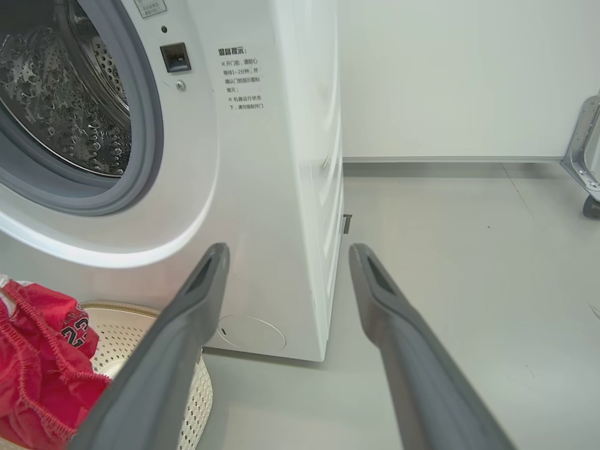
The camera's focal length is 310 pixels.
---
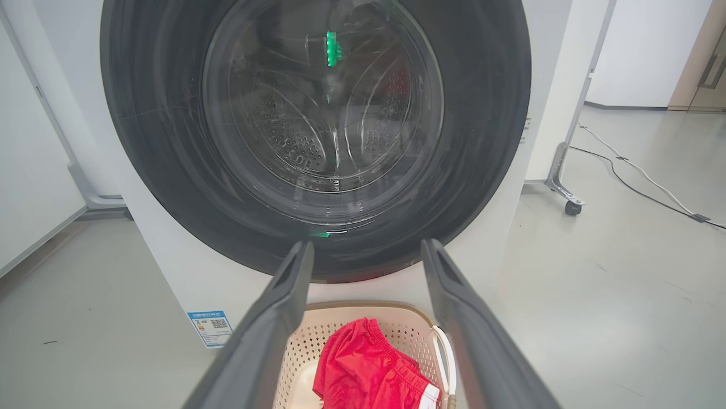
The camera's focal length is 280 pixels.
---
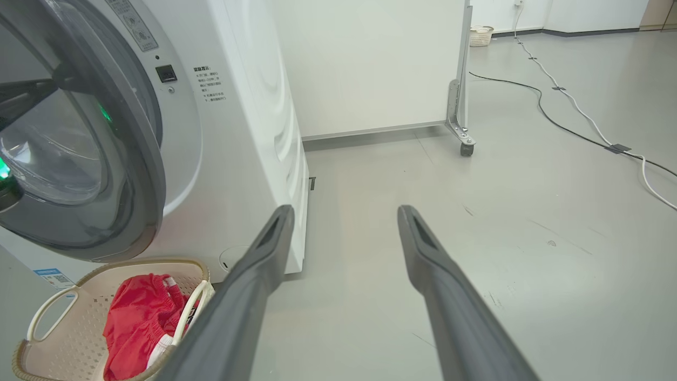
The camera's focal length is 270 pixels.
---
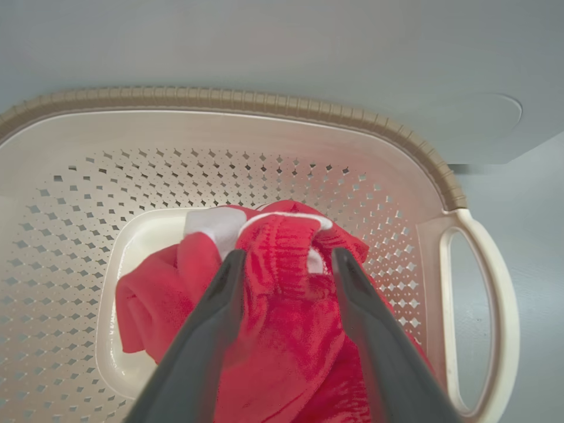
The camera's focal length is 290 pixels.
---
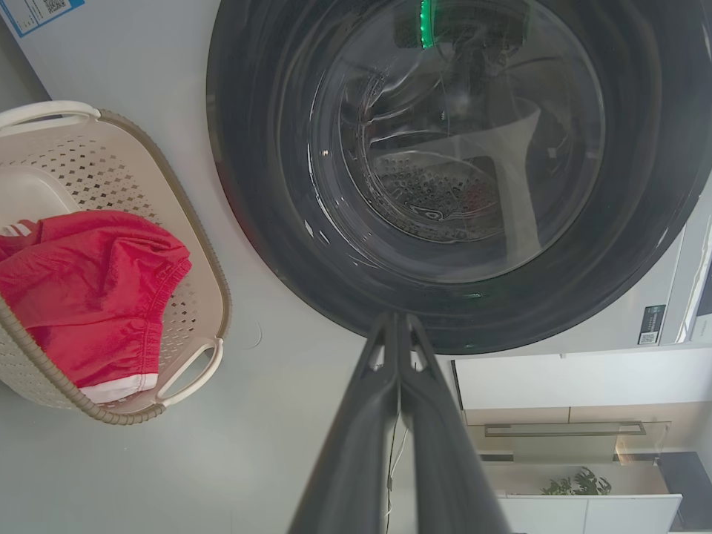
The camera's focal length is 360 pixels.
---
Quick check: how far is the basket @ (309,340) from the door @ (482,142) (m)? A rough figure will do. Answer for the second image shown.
0.43
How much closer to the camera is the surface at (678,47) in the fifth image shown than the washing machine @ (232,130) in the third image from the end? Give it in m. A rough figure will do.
0.14
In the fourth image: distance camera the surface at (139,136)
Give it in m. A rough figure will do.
0.19
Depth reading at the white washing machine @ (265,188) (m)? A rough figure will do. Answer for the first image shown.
0.28
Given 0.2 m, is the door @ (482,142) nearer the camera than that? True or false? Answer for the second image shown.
False
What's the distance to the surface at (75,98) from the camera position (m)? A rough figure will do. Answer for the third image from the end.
0.24
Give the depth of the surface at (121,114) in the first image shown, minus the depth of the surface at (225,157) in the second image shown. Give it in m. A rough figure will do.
0.30
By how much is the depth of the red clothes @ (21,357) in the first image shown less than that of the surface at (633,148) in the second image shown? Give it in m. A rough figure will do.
1.39
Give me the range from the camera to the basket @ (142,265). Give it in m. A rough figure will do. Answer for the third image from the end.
0.49
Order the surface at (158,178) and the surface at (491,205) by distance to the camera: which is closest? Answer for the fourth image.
surface at (158,178)
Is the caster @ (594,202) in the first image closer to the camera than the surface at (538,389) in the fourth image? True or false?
False
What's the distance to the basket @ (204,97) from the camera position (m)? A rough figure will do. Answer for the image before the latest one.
0.17
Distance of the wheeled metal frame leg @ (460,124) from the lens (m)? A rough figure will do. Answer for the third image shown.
1.01
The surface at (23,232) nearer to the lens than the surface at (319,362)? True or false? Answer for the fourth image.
False
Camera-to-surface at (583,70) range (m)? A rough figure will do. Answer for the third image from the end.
1.52
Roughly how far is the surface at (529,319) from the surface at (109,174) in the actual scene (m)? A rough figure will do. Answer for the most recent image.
0.47
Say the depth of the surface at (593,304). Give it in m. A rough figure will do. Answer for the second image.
0.65
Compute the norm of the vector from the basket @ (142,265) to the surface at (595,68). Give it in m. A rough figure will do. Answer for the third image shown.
2.32
